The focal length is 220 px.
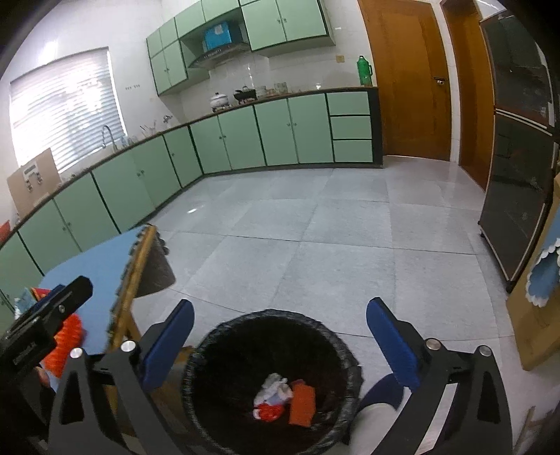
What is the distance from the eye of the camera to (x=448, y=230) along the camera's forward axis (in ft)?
3.138

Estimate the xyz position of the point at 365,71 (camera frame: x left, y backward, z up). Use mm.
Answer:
(-782, -1435, 1543)

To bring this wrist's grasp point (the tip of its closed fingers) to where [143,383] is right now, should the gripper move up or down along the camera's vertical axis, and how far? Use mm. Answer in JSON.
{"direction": "down", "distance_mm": 17}

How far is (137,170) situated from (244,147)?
1163 mm

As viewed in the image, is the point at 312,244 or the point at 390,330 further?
the point at 312,244

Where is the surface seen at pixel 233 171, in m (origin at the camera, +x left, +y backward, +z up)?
(0.559, -2.411, 0.782)

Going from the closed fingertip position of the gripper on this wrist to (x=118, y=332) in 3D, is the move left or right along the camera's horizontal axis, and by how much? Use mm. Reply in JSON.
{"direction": "left", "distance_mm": 236}

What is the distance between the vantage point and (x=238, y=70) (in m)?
2.052

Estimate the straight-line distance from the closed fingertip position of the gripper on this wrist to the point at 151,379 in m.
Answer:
0.090

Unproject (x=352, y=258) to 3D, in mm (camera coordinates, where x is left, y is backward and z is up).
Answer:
(-336, -962, -96)

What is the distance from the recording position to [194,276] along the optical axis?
3.504ft

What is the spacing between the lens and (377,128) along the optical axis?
158.1cm

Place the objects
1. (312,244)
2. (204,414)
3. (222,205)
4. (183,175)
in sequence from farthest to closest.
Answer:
(183,175)
(222,205)
(312,244)
(204,414)

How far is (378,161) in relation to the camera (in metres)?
1.765

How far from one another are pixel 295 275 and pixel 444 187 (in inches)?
57.36

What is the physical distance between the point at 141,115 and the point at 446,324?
335.1 cm

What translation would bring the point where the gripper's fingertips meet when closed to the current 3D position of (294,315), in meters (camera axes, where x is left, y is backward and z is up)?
(-0.027, -0.305, -0.129)

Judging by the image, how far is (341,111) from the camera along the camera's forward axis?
5.274ft

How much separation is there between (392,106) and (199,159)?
7.812ft

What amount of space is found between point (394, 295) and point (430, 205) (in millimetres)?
841

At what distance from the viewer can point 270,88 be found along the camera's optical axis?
187.4cm

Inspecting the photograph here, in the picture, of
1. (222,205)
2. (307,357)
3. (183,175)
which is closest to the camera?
(307,357)

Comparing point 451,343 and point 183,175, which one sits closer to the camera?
point 451,343

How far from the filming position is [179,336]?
8.8 centimetres

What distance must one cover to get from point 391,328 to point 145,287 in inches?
25.37

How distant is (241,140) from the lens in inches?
83.28

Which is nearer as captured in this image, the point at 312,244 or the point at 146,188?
the point at 312,244
